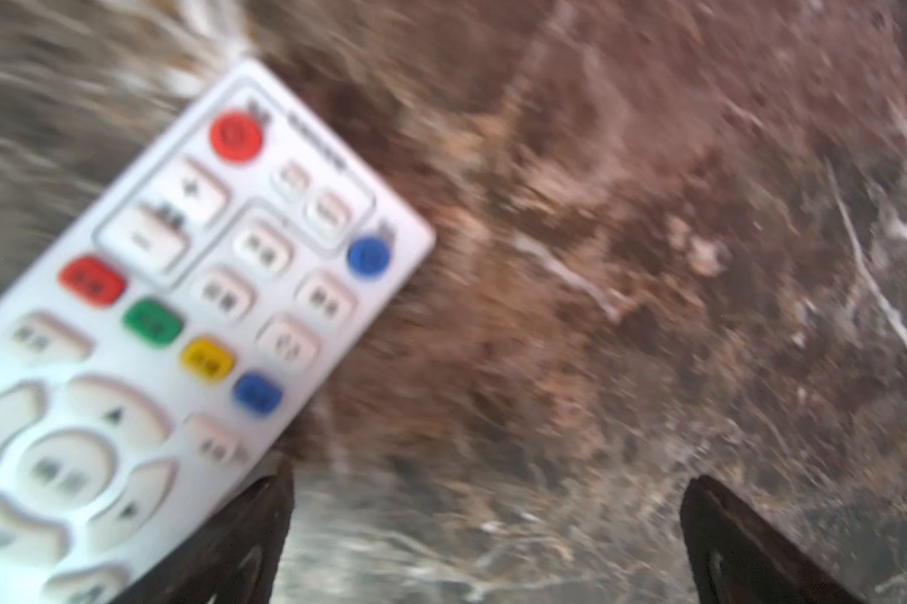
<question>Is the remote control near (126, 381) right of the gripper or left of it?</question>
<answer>left</answer>
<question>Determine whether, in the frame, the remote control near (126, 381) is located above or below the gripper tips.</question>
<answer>The remote control near (126, 381) appears above the gripper tips in the frame.</answer>
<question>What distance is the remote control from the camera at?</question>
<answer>Estimated at 0.079m.</answer>
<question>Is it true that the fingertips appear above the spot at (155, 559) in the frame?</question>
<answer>Yes.</answer>
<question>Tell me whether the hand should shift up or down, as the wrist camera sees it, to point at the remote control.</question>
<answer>Up, in its own frame.</answer>
